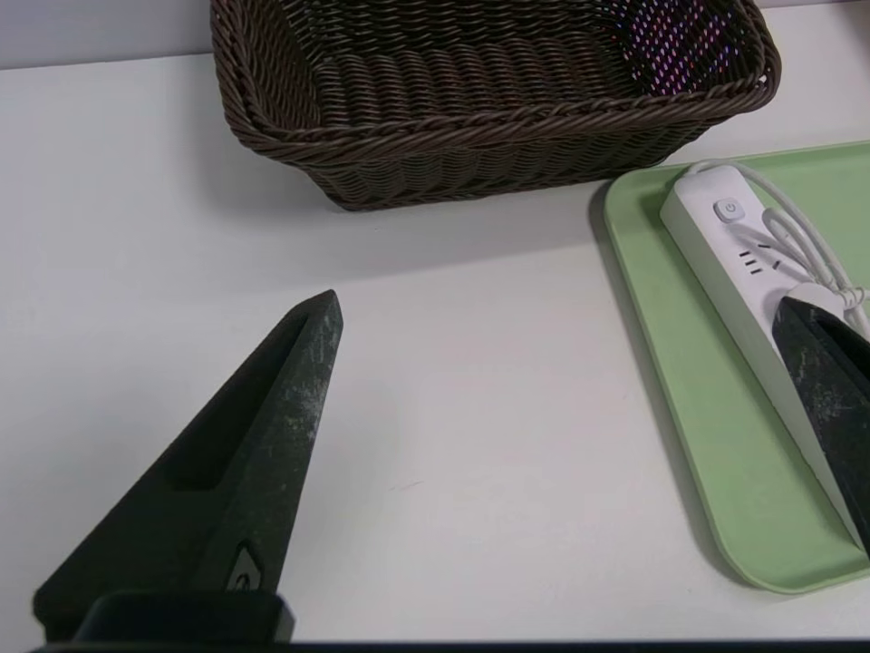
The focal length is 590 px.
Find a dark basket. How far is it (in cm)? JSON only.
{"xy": [475, 136], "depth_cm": 28.4}
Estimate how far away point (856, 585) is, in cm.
30.0
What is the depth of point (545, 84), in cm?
42.7
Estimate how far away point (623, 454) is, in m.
0.321
